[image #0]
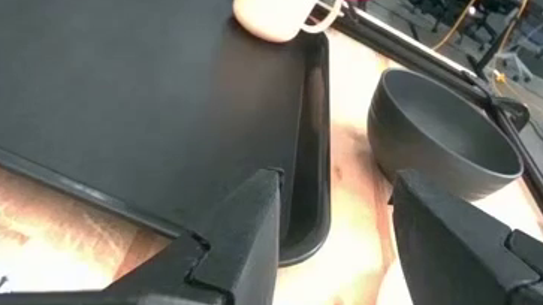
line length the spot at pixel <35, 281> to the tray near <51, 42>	21.0 centimeters
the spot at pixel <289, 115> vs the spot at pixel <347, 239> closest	The spot at pixel <347, 239>
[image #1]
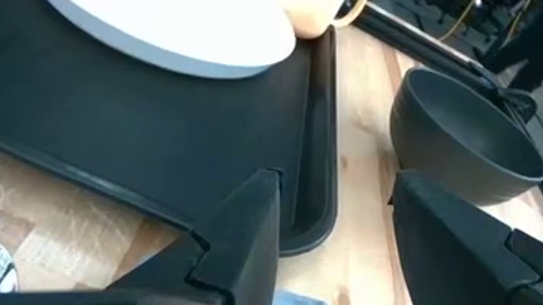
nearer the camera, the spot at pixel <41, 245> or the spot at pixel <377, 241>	The spot at pixel <41, 245>
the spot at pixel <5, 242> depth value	23.1 centimeters
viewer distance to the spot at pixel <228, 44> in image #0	51.2 centimeters
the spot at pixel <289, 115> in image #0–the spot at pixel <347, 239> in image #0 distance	14.4 centimeters
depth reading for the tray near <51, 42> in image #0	37.3 centimeters
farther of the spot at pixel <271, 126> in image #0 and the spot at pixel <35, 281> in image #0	The spot at pixel <271, 126> in image #0
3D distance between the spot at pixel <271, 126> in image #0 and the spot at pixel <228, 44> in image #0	13.3 centimeters
